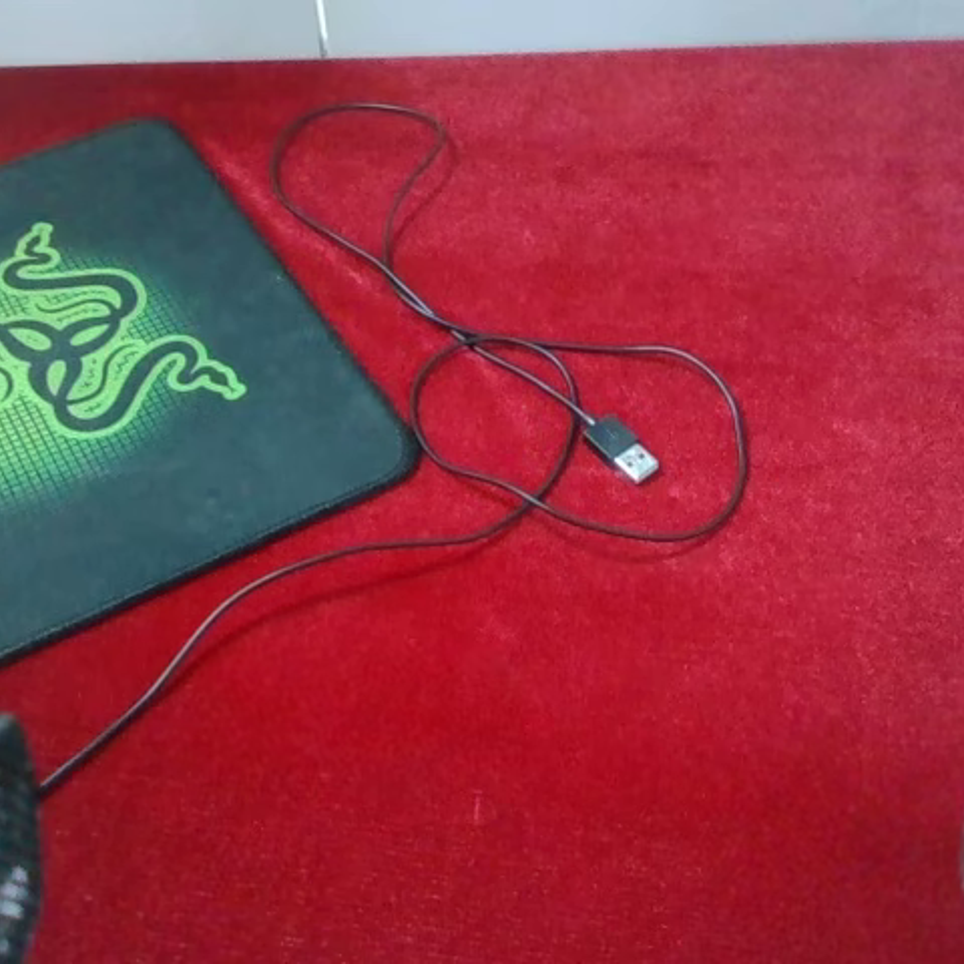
Where along the depth axis is the USB plug near (627, 452), counting from the camera?
(1) 25.0 cm
(2) 84.4 cm
(3) 45.9 cm
3
How far to the left or right of where the gripper is pointing is the USB plug near (627, 452)?
(1) right: 6.3 cm
(2) left: 6.3 cm
1
